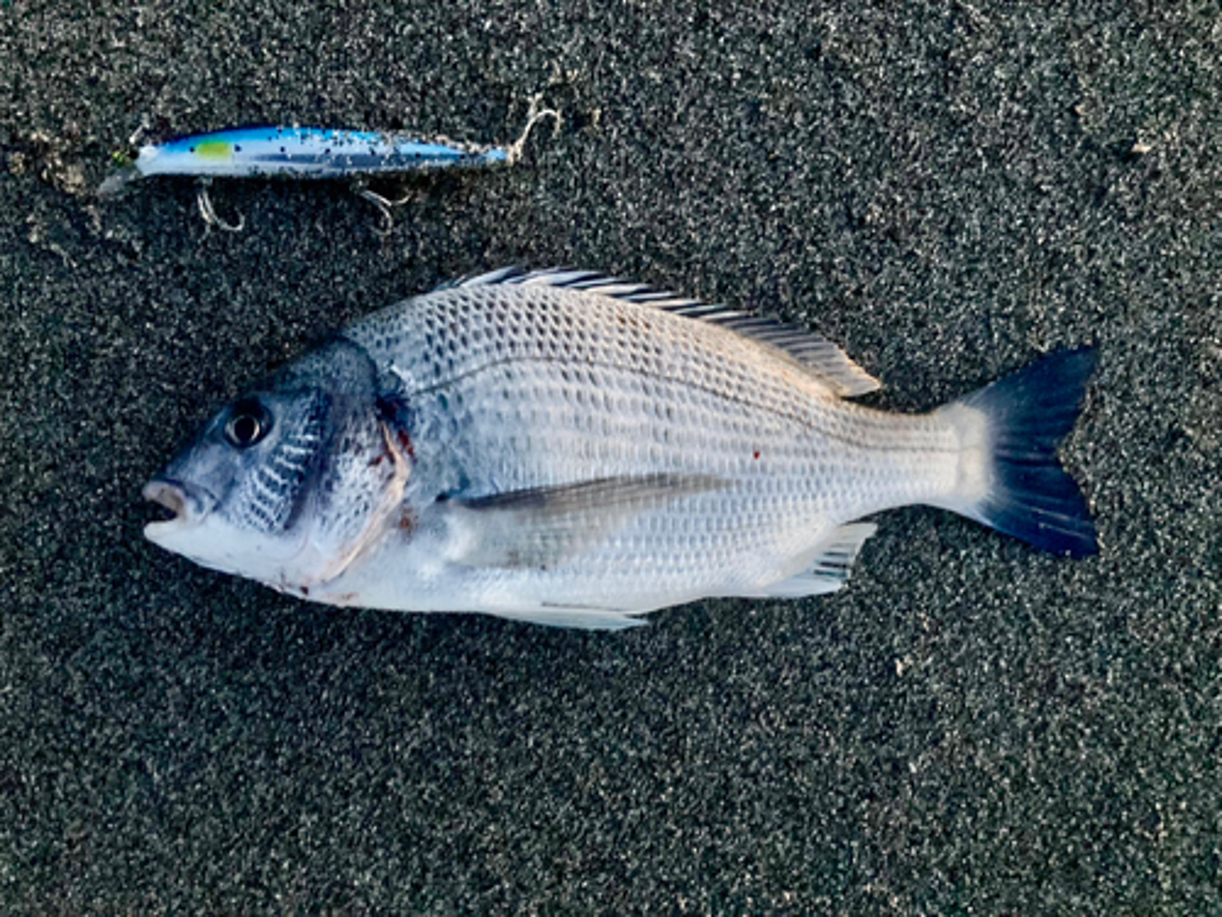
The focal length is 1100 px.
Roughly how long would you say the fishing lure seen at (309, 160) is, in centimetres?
Around 16 centimetres
